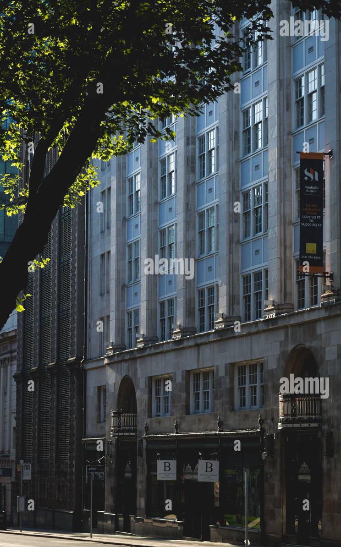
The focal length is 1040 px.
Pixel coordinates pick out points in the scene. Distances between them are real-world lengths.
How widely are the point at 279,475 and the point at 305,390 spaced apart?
3.73 meters

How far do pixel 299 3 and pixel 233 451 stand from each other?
94.1ft

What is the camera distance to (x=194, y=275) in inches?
1991

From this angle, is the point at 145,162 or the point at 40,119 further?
the point at 145,162

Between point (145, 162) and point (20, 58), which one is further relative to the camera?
point (145, 162)

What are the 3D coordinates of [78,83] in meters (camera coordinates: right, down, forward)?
(-1.58, -3.25, 17.88)

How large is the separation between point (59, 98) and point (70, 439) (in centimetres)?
4670

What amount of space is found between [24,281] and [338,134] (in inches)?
994

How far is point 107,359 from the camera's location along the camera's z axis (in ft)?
195

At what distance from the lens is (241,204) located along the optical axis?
46460 mm

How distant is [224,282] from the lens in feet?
153

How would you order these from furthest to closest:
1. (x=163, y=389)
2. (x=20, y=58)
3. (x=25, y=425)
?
(x=25, y=425), (x=163, y=389), (x=20, y=58)

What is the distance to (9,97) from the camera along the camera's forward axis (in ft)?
68.1

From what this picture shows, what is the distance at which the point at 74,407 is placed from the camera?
64442mm

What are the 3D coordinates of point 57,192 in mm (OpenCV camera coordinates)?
(-1673, -1204, 15462)

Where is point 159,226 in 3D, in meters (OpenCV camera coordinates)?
(-0.57, -2.47, 54.98)

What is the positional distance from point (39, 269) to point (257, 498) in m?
36.3

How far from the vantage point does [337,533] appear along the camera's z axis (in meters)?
36.2

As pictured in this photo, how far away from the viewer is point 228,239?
4653cm

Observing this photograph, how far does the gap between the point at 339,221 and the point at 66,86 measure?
64.3ft

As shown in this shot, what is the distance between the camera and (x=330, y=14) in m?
19.4

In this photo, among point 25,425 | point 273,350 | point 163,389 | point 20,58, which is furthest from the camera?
point 25,425

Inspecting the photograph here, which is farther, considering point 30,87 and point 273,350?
point 273,350
